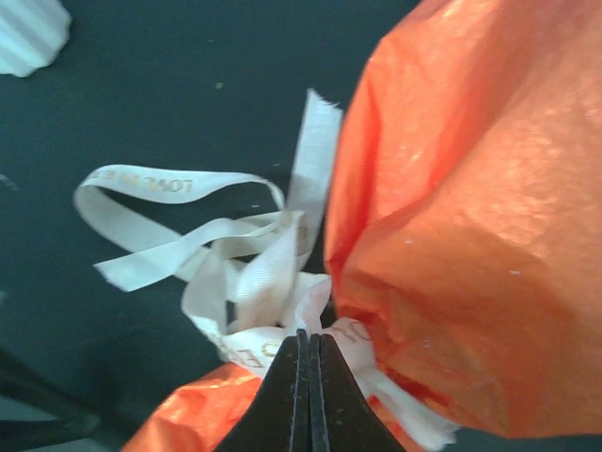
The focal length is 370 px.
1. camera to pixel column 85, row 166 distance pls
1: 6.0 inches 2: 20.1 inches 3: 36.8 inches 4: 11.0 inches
4
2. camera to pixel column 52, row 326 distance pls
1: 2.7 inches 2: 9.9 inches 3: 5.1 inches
2
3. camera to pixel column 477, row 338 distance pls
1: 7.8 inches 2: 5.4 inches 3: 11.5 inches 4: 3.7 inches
2
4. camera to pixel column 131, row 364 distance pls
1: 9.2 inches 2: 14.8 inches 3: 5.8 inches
1
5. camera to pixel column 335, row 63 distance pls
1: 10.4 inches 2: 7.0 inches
1
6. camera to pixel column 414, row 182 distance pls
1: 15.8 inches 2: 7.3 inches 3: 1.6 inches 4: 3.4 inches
2
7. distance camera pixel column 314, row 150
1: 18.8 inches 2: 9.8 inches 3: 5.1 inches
2
